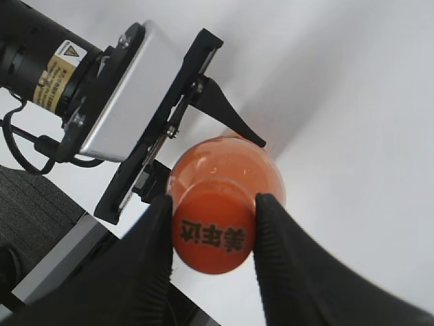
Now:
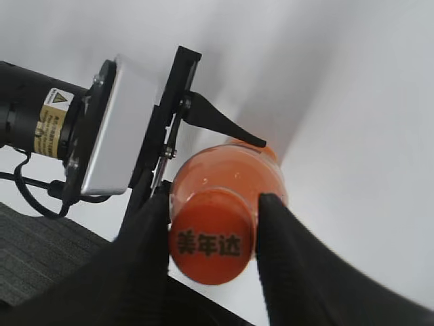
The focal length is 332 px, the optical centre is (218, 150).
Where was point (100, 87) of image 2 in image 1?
[124, 49]
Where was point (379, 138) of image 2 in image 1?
[371, 164]
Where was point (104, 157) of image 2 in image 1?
[113, 121]
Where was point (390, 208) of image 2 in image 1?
[367, 233]
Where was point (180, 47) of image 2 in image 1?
[204, 29]
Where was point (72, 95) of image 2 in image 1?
[85, 51]
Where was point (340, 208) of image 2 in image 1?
[319, 223]
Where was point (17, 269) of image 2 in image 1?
out of view
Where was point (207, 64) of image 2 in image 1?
[221, 54]
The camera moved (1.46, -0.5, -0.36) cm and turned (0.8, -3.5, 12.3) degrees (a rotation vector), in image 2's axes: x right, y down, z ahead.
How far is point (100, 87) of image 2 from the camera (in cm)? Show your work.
Same point in image 1: (124, 49)
Lens distortion: small
With the camera's turn undone = (124, 49) rotated by (-0.8, 3.5, -12.3) degrees = (127, 75)
Shift in x = 127 − 100 = 27 px
Pixels from centre = 127 − 218 = -91 px
Depth = (focal length × move right − pixels from centre × move ahead) ÷ shift = (332 × 1.46 − (-91) × (-0.36)) ÷ 27 = (484.72 − 32.76) ÷ 27 = 451.96 ÷ 27 = 16.7 cm
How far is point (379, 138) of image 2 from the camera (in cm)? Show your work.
Same point in image 1: (371, 164)
Lens distortion: small
With the camera's turn undone = (371, 164) rotated by (-0.8, 3.5, -12.3) degrees = (396, 133)
Shift in x = 396 − 379 = 17 px
Pixels from centre = 396 − 218 = 178 px
Depth = (focal length × move right − pixels from centre × move ahead) ÷ shift = (332 × 1.46 − 178 × (-0.36)) ÷ 17 = (484.72 − (-64.08)) ÷ 17 = 548.8 ÷ 17 = 32.3 cm
